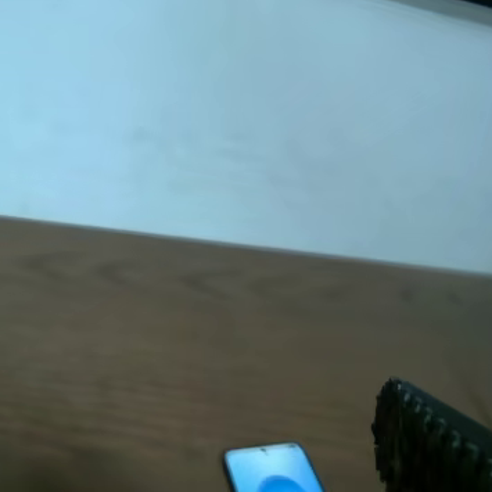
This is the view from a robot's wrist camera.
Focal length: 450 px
The distance from the fingertips to the phone is 31.8 centimetres.
